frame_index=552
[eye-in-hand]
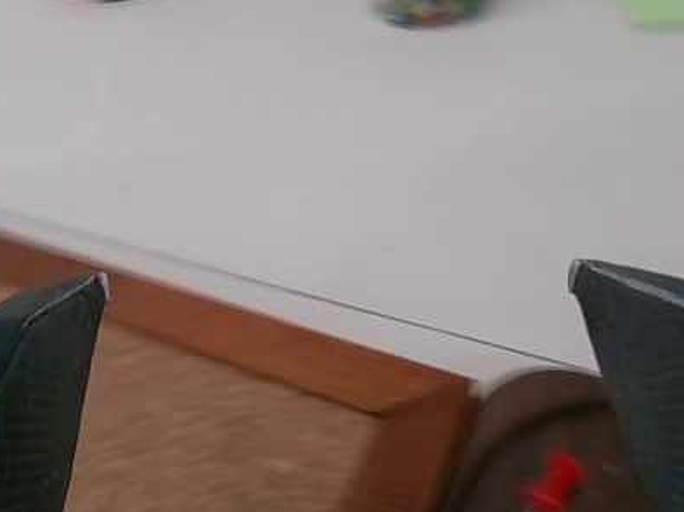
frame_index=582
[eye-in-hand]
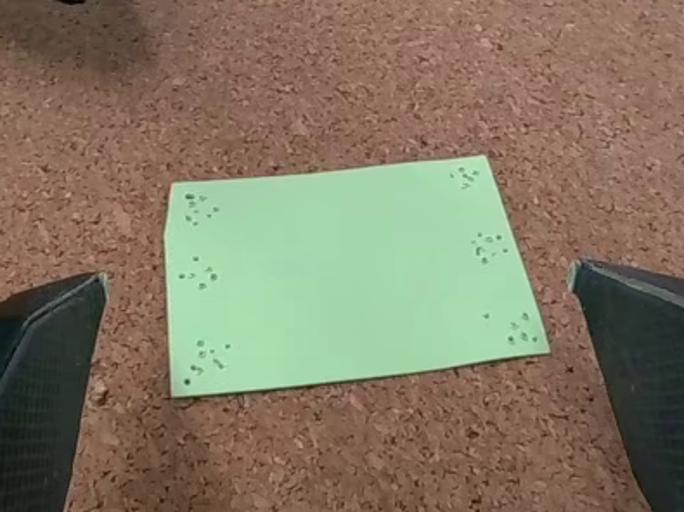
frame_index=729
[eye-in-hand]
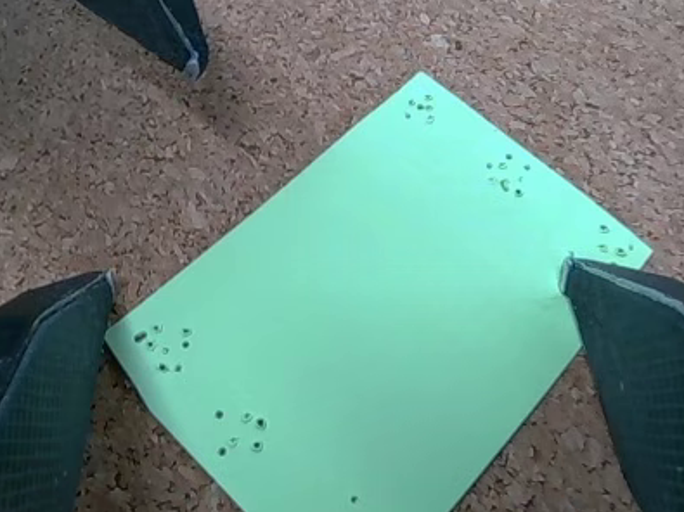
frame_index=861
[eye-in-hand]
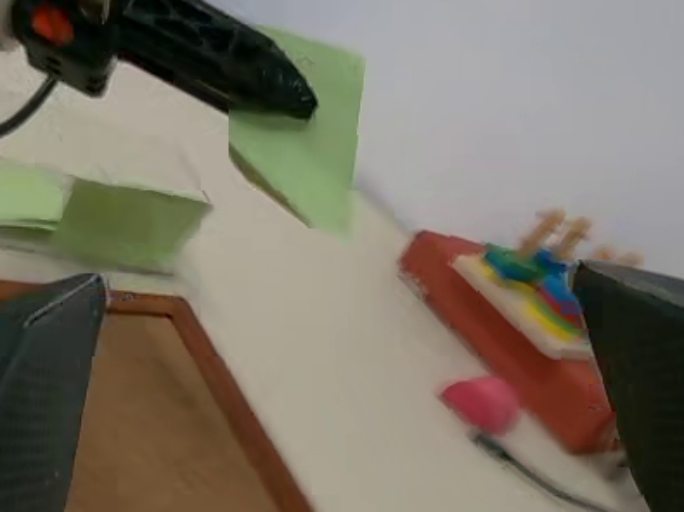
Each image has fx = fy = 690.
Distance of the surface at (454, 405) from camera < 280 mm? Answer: No
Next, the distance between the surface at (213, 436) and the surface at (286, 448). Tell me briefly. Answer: Close to 54 mm.
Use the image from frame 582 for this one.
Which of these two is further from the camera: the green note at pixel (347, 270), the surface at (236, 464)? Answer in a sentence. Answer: The green note at pixel (347, 270) is deeper.
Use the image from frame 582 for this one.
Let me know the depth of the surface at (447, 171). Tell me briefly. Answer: Maybe 160 mm.
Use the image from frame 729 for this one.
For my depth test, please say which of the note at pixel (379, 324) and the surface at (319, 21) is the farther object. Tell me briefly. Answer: Looks like the surface at (319, 21).
